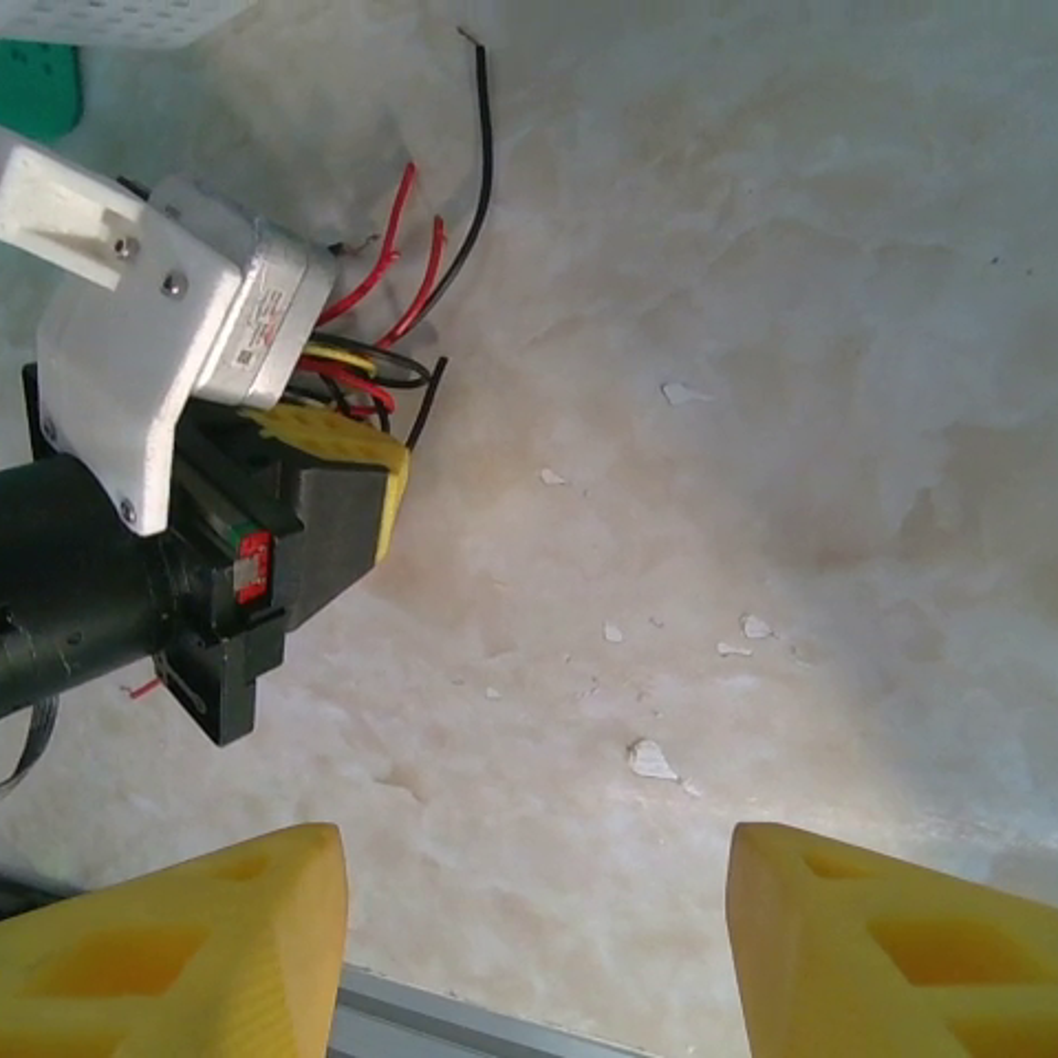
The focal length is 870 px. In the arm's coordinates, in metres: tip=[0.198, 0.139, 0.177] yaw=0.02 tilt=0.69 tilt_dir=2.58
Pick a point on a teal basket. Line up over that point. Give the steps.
Teal basket: pixel (18, 87)
Where the gripper would land: (891, 622)
Error right in the image ≈ -0.361 m
Error up in the image ≈ 0.209 m
Image right, in the arm's axes = (cos(yaw), sin(yaw)) = (cos(0.02), sin(0.02)) = (1.000, 0.020)
Image up, in the arm's axes = (-sin(yaw), cos(yaw)) = (-0.020, 1.000)
Move = error right × image right + error up × image up = -0.361 × (1.000, 0.020) + 0.209 × (-0.020, 1.000) = (-0.365, 0.202) m
Target = tip + move = (0.198, 0.139) + (-0.365, 0.202) = (-0.167, 0.341) m
Length of the move = √((-0.365)² + 0.202²) = 0.417 m
Lined up before moving (within 0.02 m)? 0.417 ≥ 0.02, so no
